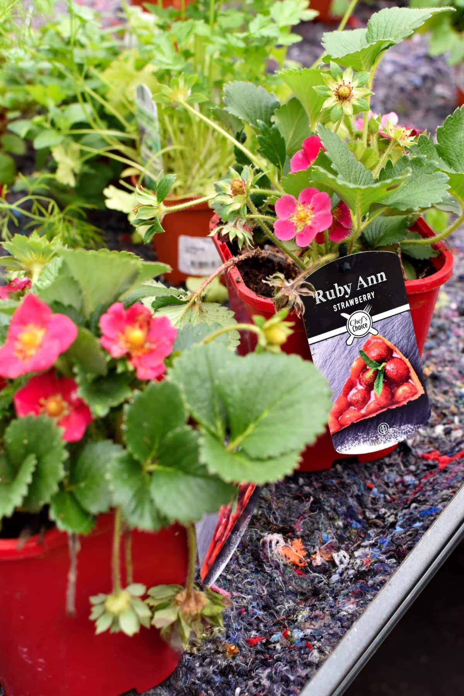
Q: Of the plant tag @ <367, 351> and point <51, 561>, which has the smaller depth?
A: point <51, 561>
Q: The red pot rim @ <411, 285> to the plant tag @ <367, 351>, how far, in centimeters? Digits only.
A: 4.8
Q: Camera distance of point <374, 538>, in centimeters? Digits only.
A: 59.1
Q: closest to cam between point <98, 298> and the red pot rim @ <411, 285>?
A: point <98, 298>
Q: Depth to point <171, 252>, please. Report lengths in centimeters. Digits only.
A: 78.3
